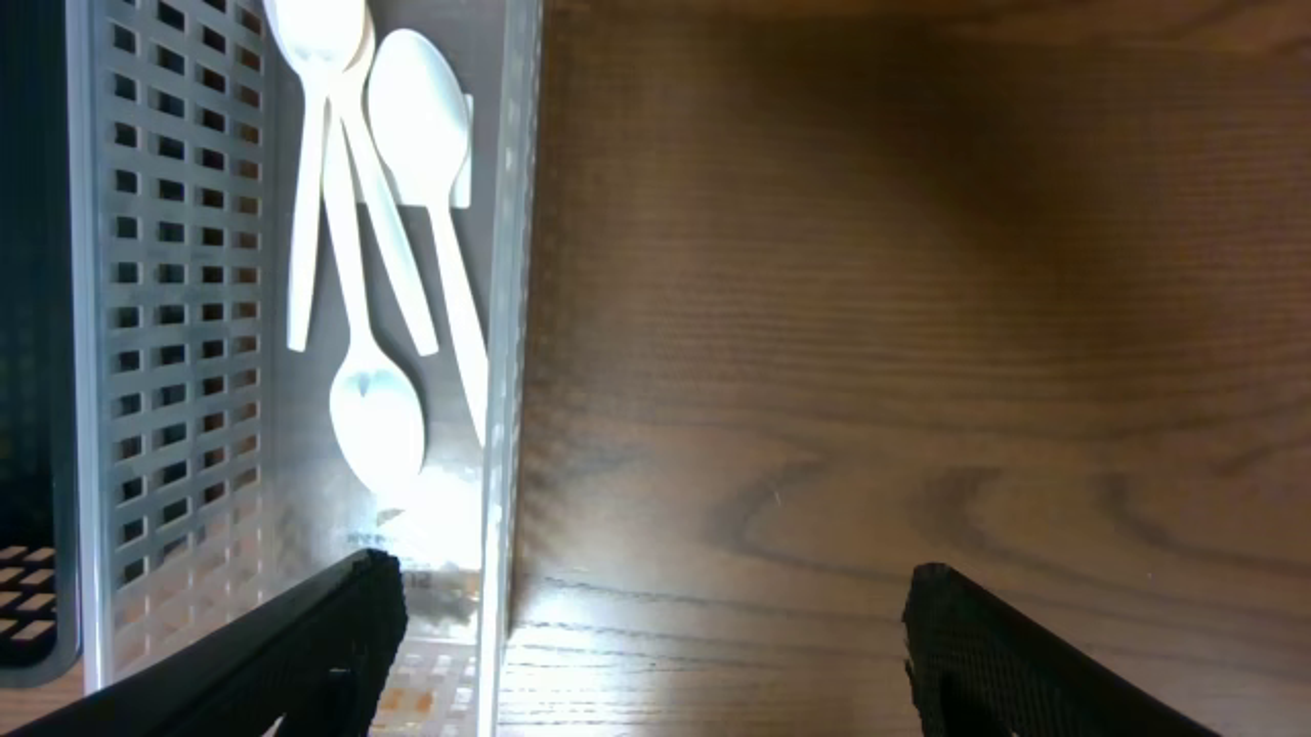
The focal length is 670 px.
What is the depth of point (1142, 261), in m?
0.281
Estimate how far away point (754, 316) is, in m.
0.280
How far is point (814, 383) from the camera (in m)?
0.284
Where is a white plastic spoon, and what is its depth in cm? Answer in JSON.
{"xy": [316, 41], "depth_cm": 24.7}
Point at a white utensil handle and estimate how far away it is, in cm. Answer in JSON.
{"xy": [466, 334], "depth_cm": 27.2}
